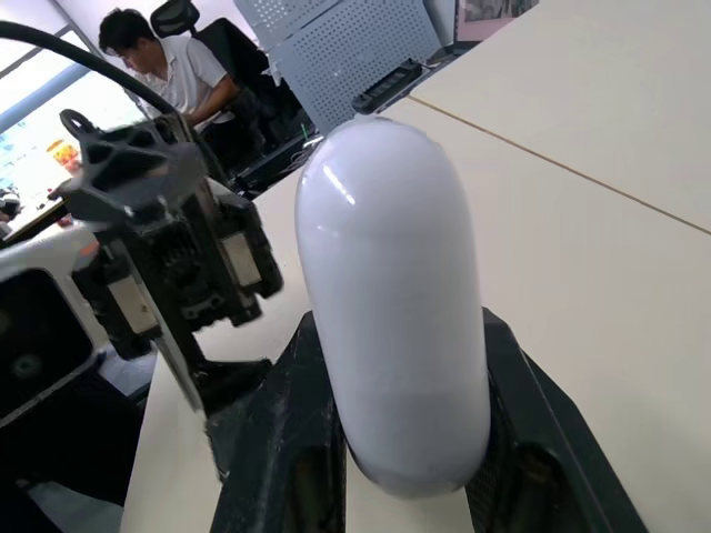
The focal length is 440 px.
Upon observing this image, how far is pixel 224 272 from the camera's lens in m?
0.143

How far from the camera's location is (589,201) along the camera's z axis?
28.7 centimetres

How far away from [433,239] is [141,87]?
185 millimetres

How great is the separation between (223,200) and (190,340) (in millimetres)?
48

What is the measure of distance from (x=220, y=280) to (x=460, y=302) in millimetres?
104

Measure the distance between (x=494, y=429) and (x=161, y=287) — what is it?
0.111 metres

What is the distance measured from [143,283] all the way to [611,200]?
27.7 centimetres

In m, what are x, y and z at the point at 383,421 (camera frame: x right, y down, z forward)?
(0.004, 0.021, 0.059)

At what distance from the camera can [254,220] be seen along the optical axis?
0.144 meters

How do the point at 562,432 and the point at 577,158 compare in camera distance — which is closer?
the point at 562,432

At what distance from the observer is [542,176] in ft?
1.087

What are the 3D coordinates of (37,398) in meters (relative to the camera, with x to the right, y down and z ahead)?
(-0.108, 0.044, 0.145)

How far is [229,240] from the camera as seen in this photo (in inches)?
5.63

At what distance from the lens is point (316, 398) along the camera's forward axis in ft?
0.211

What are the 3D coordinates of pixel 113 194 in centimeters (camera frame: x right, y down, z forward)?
(-5.5, -1.7, 9.8)

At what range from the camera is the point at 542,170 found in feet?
1.104

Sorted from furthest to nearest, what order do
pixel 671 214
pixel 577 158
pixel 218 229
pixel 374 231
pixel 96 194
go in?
pixel 577 158
pixel 671 214
pixel 218 229
pixel 96 194
pixel 374 231

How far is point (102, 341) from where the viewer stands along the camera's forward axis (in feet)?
0.498

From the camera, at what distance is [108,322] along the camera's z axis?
135mm

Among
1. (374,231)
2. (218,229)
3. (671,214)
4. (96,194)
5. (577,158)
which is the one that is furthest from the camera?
(577,158)

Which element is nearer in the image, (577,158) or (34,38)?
(34,38)

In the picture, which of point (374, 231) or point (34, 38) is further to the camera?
point (34, 38)
